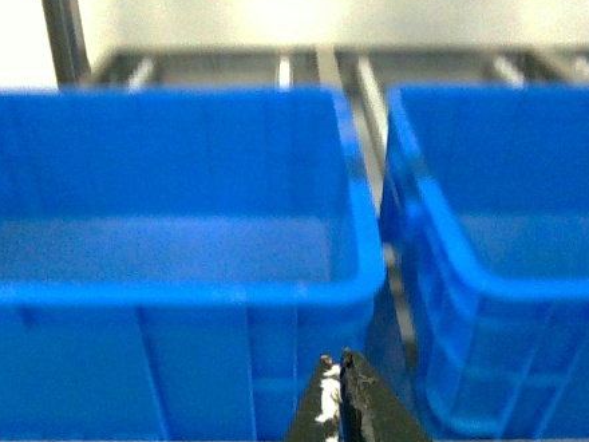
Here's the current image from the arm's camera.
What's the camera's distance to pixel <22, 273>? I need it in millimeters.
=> 560 millimeters
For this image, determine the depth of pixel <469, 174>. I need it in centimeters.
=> 60.6 centimeters
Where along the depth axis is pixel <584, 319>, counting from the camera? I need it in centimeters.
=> 31.1 centimeters
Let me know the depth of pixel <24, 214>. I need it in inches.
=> 24.7 inches
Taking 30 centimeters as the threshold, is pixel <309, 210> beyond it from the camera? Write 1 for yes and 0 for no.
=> 1
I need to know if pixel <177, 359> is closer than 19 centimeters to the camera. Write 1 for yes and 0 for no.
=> 0
